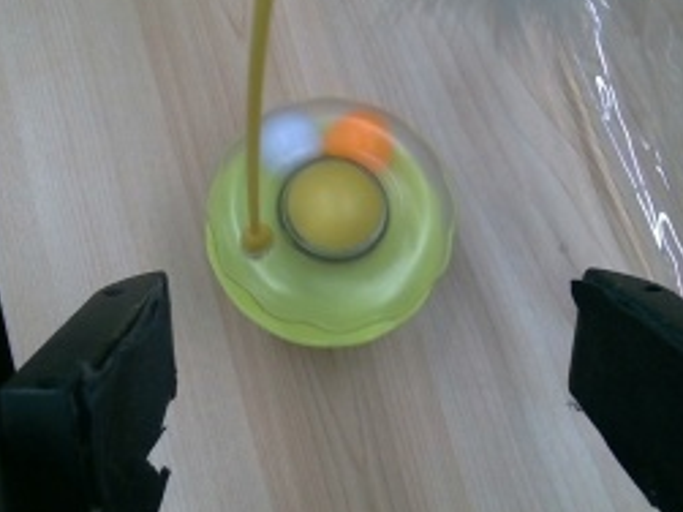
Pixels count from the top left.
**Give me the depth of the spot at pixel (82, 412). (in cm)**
6.4cm

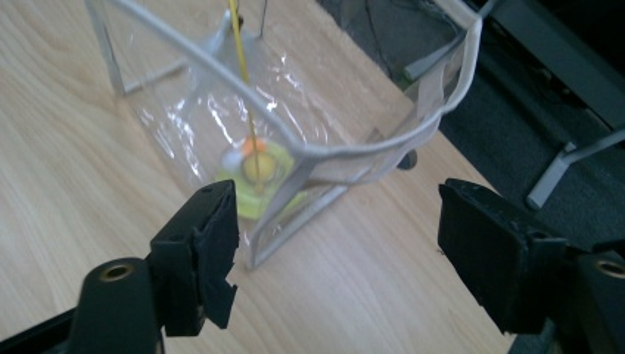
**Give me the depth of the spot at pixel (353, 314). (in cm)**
33.0cm

